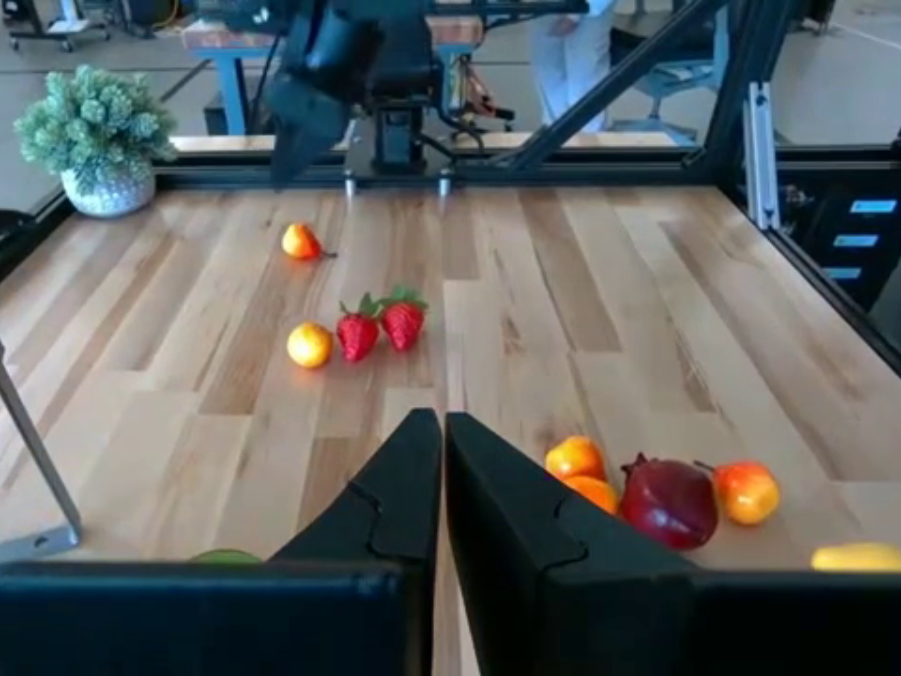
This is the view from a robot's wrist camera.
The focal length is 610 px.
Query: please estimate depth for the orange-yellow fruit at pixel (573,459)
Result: 34.0 cm
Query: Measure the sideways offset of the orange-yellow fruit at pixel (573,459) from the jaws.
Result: 9.6 cm right
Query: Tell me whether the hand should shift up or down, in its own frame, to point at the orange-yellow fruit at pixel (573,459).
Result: down
